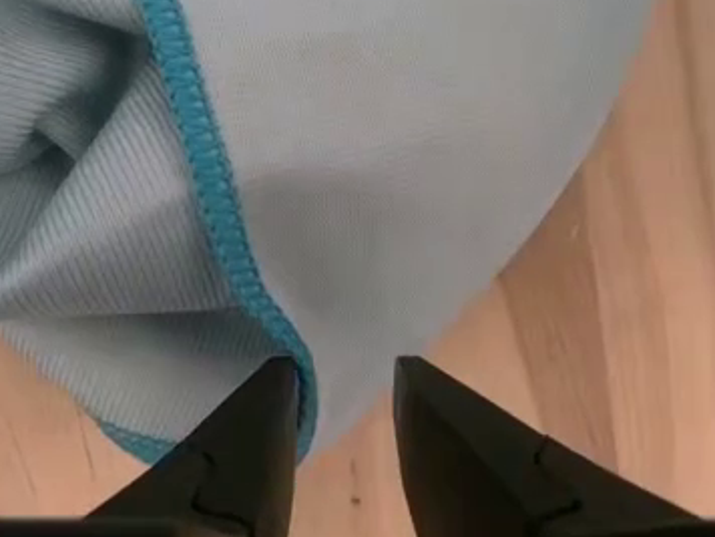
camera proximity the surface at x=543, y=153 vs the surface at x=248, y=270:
the surface at x=248, y=270
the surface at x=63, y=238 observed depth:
95 millimeters
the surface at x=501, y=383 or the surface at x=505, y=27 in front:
the surface at x=505, y=27
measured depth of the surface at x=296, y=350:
113 millimeters
